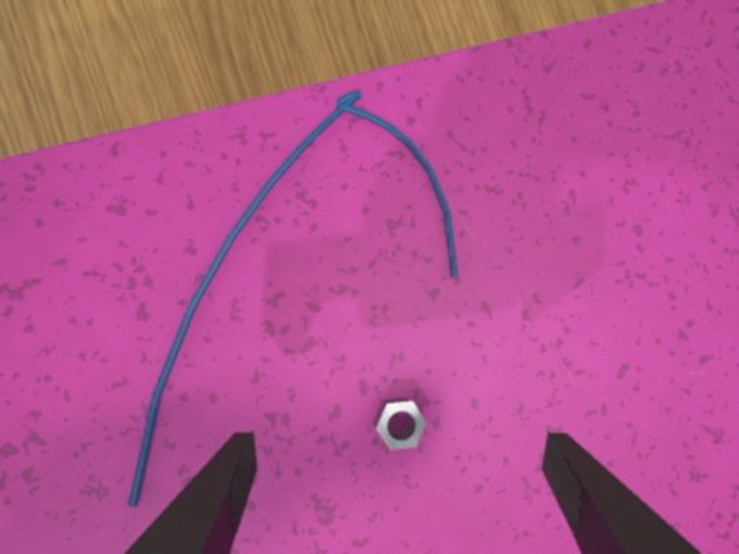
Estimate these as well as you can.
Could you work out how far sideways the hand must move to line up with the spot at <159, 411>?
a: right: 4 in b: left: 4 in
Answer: b: left: 4 in
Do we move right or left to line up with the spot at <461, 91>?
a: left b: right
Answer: b: right
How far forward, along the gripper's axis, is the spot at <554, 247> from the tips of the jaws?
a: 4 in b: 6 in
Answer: a: 4 in
